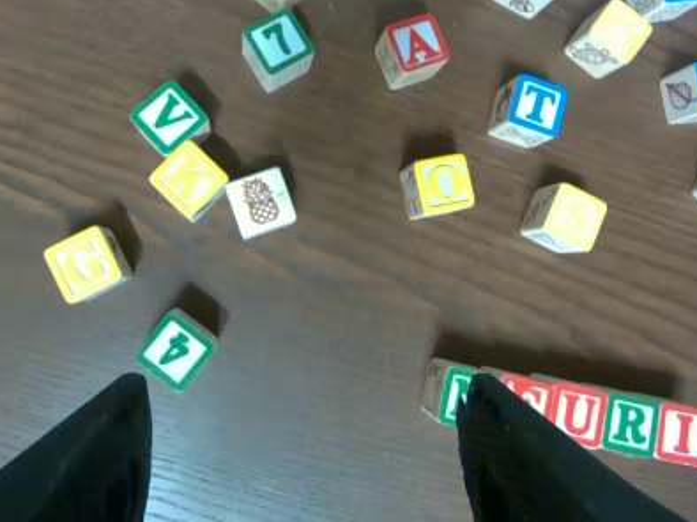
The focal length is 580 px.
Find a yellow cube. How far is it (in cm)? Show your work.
Position in the image: (188, 179)
Opposite edges: (167, 157), (212, 202)
Apparent span = √((212 − 167)² + (202 − 157)²) = 64 px
True span ≈ 3.3 cm
Depth = focal length × true span ÷ apparent span = 580 × 3.3 ÷ 64 = 29.9 cm
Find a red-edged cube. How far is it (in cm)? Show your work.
Position in the image: (413, 53)
Opposite edges: (380, 63), (442, 38)
Apparent span = √((442 − 380)² + (63 − 38)²) = 67 px
True span ≈ 3.7 cm
Depth = focal length × true span ÷ apparent span = 580 × 3.7 ÷ 67 = 32.0 cm
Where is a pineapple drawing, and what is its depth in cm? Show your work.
Position in the image: (255, 191)
Opposite edges: (251, 179), (268, 221)
Apparent span = √((268 − 251)² + (221 − 179)²) = 45 px
True span ≈ 2.4 cm
Depth = focal length × true span ÷ apparent span = 580 × 2.4 ÷ 45 = 30.9 cm
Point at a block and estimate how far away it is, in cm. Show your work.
Position in the image: (87, 259)
Opposite edges: (55, 280), (119, 248)
Apparent span = √((119 − 55)² + (280 − 248)²) = 72 px
True span ≈ 3.5 cm
Depth = focal length × true span ÷ apparent span = 580 × 3.5 ÷ 72 = 28.2 cm
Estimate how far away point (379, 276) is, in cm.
33.2
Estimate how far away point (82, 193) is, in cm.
32.0
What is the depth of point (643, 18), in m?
0.359
